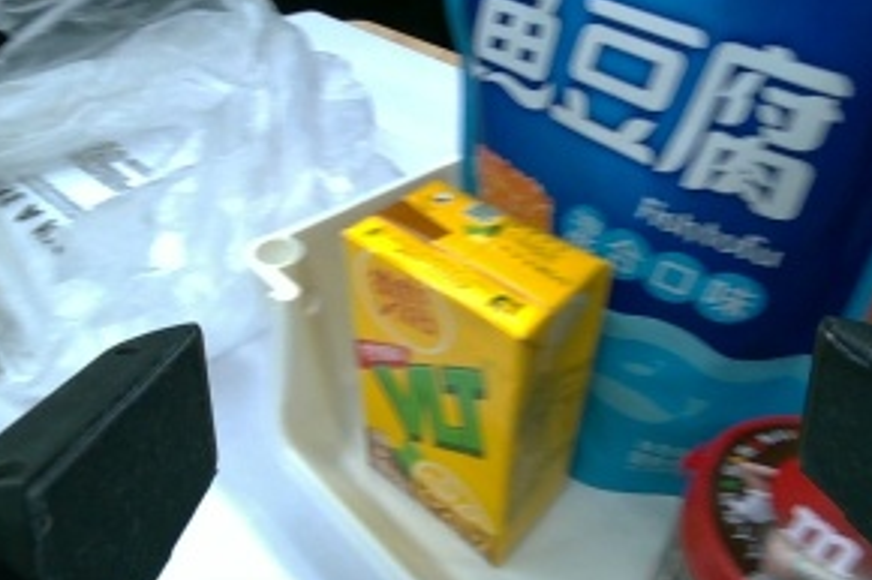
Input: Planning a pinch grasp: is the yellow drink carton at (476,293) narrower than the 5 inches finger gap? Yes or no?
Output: Yes.
